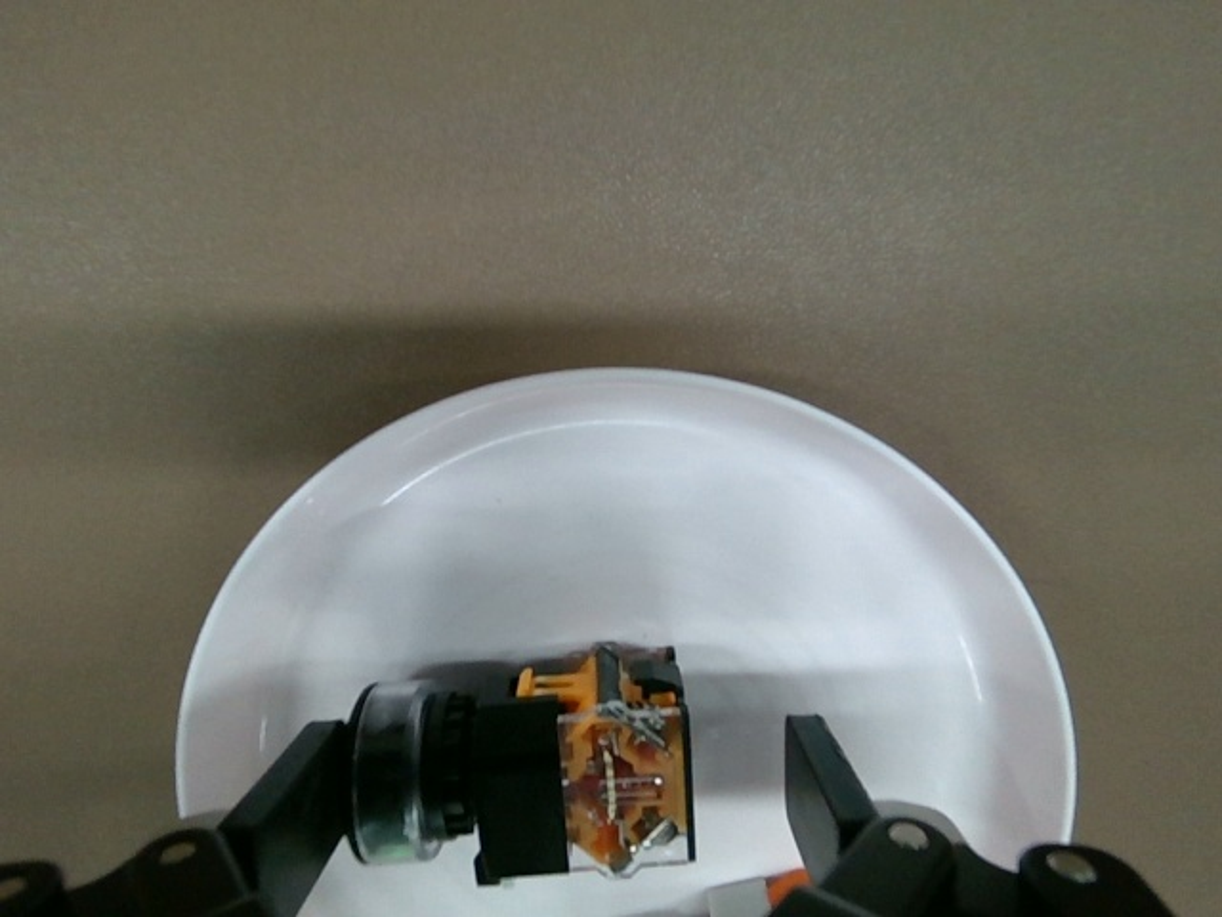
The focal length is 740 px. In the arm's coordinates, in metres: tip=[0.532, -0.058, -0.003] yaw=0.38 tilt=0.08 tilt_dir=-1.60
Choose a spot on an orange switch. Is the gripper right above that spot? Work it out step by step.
Orange switch: at (545, 776)
Where the gripper would land: (566, 730)
Error right in the image ≈ -0.002 m
Error up in the image ≈ 0.005 m, ignoring height (the point only appears below the landing spot because of the viewpoint)
Image right, in the arm's axes = (cos(yaw), sin(yaw)) = (cos(0.38), sin(0.38)) = (0.929, 0.371)
Image up, in the arm's axes = (-sin(yaw), cos(yaw)) = (-0.371, 0.929)
Move = error right × image right + error up × image up = -0.002 × (0.929, 0.371) + 0.005 × (-0.371, 0.929) = (-0.004, 0.004) m
New position = tip + move = (0.532, -0.058) + (-0.004, 0.004) = (0.528, -0.054) m
Distance to move = √((-0.004)² + 0.004²) = 0.006 m
Lined up (within 0.02 m)? 0.006 < 0.02, so yes
